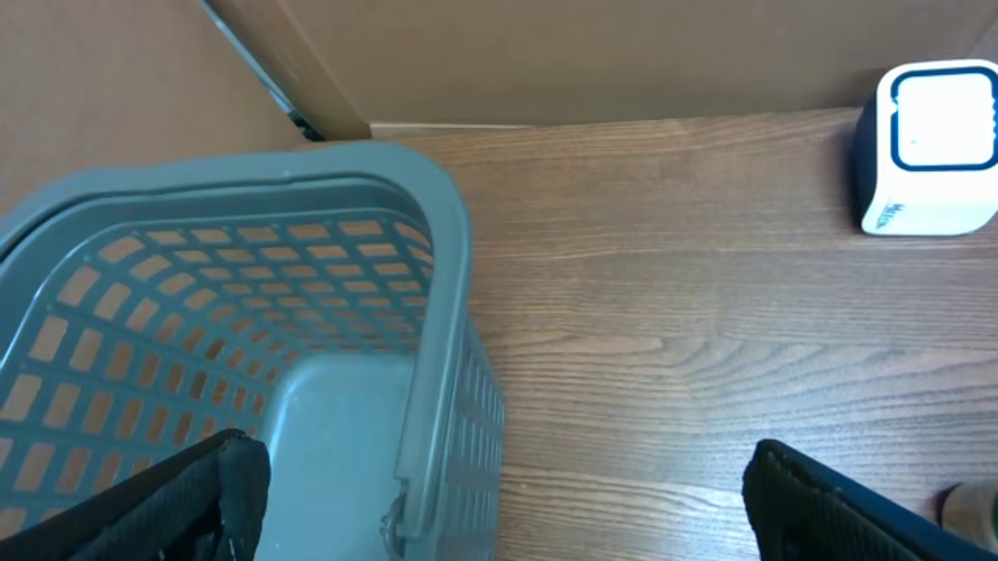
left or right for the basket seen at (437, 312)
Answer:
Left
How far must the end effector move forward until its tips are level with the basket seen at (437, 312)? Report lengths in cm.
Answer:
10.7 cm
